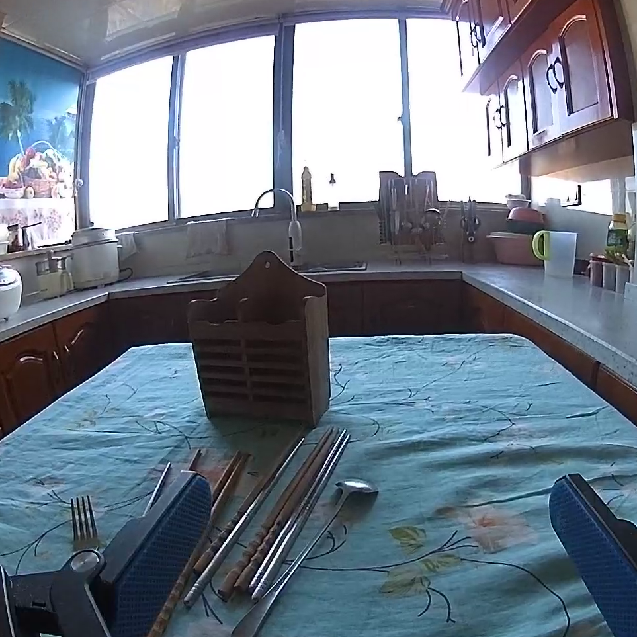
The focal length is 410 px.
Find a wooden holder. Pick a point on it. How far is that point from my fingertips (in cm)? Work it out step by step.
Where the fingertips would meet: pixel (381, 469), depth ≈ 12.9 cm
Wooden holder: pixel (260, 340), depth ≈ 41.1 cm
Ahead = object depth - fingertip depth = 41.1 - 12.9 = 28.2 cm
Right of the fingertips ≈ -12.2 cm
Down from the fingertips ≈ -5.4 cm
Straight-line distance = sqrt(ahead^2 + right^2 + down^2) = sqrt(28.2^2 + (-12.2)^2 + (-5.4)^2) = 31.2 cm
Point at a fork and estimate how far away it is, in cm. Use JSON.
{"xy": [84, 528], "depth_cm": 24.3}
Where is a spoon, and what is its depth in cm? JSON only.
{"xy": [245, 630], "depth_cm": 18.2}
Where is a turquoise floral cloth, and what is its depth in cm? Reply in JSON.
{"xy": [440, 626], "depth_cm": 18.7}
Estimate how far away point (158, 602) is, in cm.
6.9
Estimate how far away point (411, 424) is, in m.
0.428
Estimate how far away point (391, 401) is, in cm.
48.9
